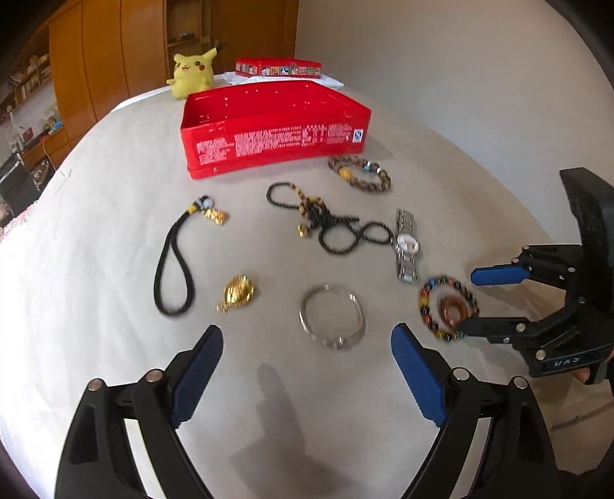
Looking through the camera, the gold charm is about sixteen centimetres away.
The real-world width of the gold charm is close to two centimetres.
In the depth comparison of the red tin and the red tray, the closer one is the red tray.
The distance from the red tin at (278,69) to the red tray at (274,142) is fifty-five centimetres.
